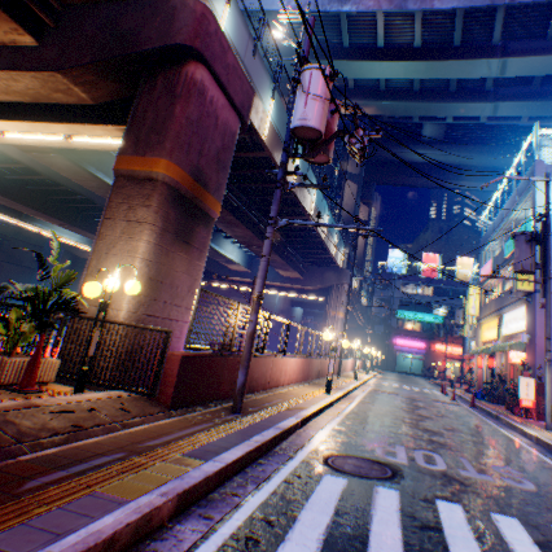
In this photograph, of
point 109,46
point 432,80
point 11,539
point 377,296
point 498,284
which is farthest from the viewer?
point 377,296

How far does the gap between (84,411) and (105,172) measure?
17499 mm

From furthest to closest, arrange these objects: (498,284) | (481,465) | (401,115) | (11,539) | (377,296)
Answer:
1. (377,296)
2. (401,115)
3. (498,284)
4. (481,465)
5. (11,539)

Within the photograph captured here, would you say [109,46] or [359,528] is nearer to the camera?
[359,528]

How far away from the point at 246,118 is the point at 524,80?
95.1 ft

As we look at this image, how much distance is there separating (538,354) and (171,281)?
1716cm

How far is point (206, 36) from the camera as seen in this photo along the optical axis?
9.95 metres

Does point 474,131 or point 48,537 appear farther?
point 474,131

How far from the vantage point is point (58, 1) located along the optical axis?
1047cm

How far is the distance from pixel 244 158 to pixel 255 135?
3.28 m

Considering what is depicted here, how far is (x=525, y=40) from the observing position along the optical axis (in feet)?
85.1

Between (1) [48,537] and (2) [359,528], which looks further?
(2) [359,528]

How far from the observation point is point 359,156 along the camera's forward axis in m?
9.43

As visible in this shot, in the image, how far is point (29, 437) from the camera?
17.0 ft

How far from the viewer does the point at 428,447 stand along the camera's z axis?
372 inches

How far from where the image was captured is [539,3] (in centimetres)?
2285

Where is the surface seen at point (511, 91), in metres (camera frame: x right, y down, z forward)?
(19.43, -15.26, 30.87)

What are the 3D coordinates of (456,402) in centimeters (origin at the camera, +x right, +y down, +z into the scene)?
(1031, 704, 2365)

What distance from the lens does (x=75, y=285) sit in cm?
5003

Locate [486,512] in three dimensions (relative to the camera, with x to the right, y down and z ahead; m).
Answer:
(2.81, 3.09, 5.66)

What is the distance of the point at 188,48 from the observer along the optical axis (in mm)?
9668

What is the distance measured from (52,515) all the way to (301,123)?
25.2ft

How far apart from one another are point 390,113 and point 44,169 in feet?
90.8
